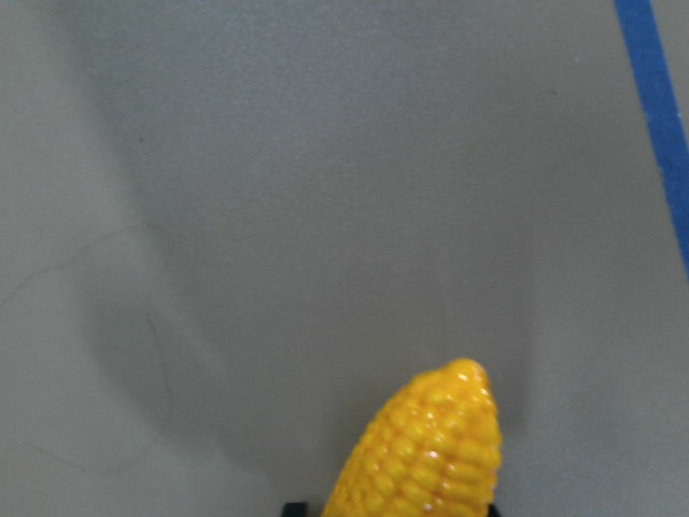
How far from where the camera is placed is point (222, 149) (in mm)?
153

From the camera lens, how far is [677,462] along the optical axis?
0.543 ft

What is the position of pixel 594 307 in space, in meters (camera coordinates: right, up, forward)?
(0.080, -0.016, 0.159)

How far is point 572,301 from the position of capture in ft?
0.520

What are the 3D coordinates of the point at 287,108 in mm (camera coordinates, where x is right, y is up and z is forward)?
(-17, 45, 151)

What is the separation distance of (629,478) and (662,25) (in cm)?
14.5

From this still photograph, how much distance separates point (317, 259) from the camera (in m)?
0.158

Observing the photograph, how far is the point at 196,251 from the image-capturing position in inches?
6.22

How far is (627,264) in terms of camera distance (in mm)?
157

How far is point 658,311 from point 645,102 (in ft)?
0.215

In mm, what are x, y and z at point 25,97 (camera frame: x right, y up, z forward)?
(-98, 49, 152)

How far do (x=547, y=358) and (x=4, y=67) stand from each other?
0.192m

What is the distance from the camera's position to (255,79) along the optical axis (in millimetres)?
150

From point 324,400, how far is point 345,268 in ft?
0.146

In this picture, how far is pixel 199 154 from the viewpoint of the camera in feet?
0.504

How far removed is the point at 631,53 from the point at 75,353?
0.198 meters

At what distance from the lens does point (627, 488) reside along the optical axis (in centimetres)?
16.7

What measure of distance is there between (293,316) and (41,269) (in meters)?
0.082
